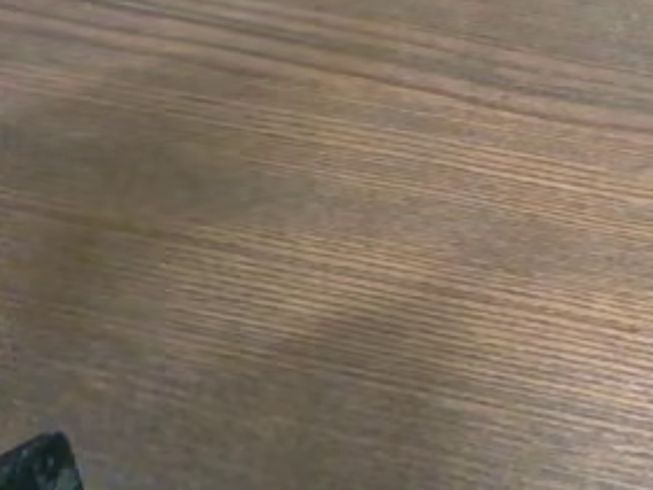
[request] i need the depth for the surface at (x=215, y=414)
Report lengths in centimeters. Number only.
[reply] 20.8
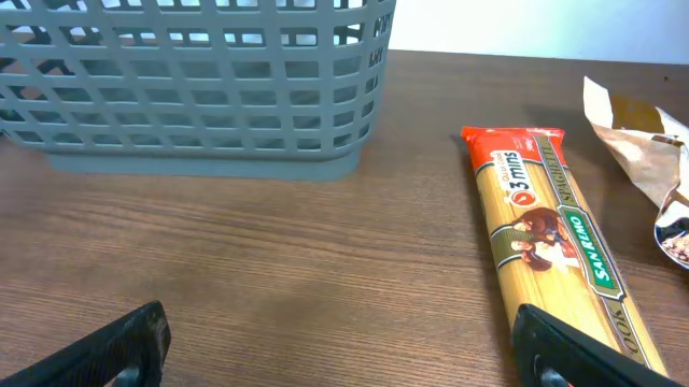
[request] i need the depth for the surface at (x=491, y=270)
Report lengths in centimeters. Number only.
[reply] 26.8
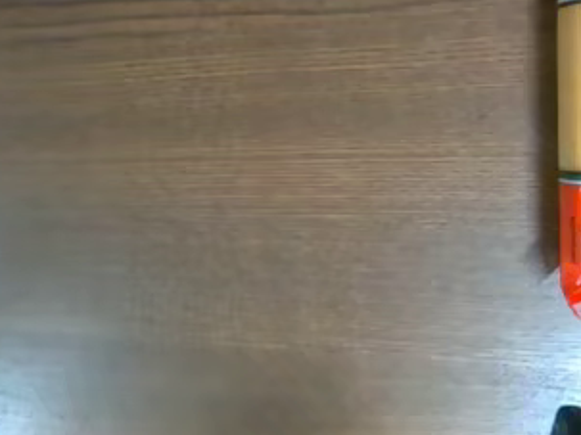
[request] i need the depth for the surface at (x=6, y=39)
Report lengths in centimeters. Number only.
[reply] 34.2
